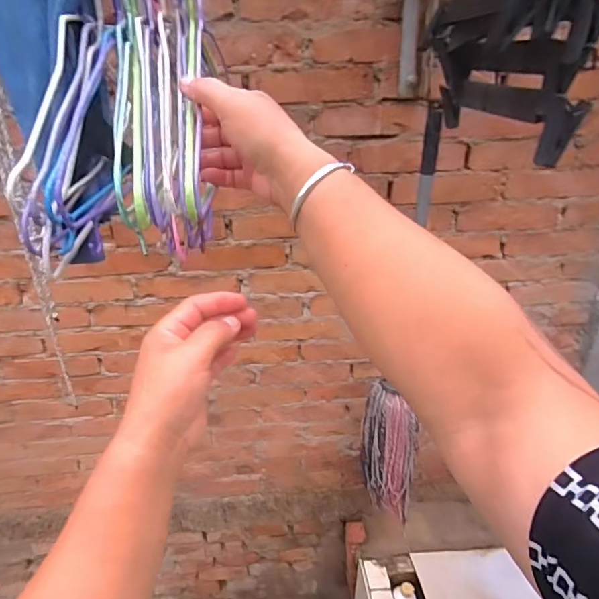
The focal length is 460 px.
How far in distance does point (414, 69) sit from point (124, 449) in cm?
86.4

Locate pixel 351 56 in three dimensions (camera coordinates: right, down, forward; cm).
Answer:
(9.4, -44.1, 88.1)

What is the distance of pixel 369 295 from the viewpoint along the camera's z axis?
0.945 ft

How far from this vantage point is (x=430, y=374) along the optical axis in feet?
0.871

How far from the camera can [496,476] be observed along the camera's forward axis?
22.6cm

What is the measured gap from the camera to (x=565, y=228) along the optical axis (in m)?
1.078

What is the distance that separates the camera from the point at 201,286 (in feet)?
3.403

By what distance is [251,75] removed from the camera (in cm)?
87.4

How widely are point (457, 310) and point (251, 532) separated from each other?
1299 millimetres

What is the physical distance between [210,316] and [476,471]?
21.3cm

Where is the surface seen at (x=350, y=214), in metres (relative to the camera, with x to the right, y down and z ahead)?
(0.033, -0.054, 0.306)

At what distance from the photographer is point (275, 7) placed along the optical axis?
0.837m

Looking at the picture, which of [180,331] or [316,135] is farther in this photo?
[316,135]

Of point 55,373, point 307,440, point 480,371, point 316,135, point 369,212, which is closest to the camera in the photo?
point 480,371

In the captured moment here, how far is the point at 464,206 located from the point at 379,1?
16.82 inches

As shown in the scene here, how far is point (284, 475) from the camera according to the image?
1.326 m

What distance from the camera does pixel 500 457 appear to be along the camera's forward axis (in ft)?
0.737

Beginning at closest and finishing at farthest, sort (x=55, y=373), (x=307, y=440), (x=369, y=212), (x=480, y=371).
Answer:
1. (x=480, y=371)
2. (x=369, y=212)
3. (x=55, y=373)
4. (x=307, y=440)

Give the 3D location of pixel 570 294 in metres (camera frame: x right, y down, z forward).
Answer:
(0.645, -0.008, 1.125)

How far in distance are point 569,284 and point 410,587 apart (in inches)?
33.59

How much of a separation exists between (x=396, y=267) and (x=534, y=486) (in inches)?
5.43

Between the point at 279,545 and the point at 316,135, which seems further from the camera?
the point at 279,545

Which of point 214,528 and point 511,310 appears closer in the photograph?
point 511,310
